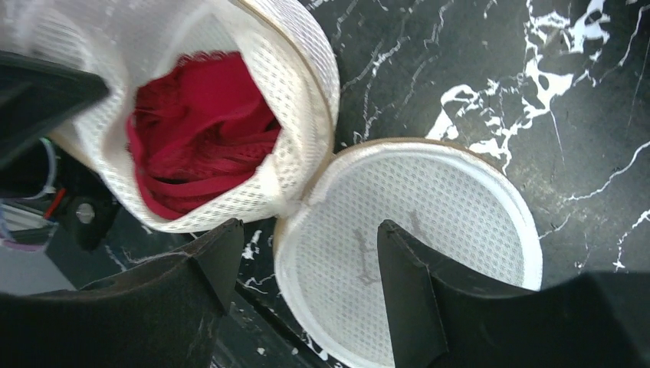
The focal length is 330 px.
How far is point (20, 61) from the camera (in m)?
0.154
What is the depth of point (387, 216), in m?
0.220
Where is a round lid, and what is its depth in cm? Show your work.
Location: (421, 184)
Endpoints: (287, 302), (510, 183)
Size in pixels = √((510 - 287)² + (302 - 183)²) = 253 px
Actual size ≈ 16.1 cm
Distance = focal length · actual size / size in pixels = 330 · 16.1 / 253 = 21.0 cm
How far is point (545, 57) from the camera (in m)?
0.200
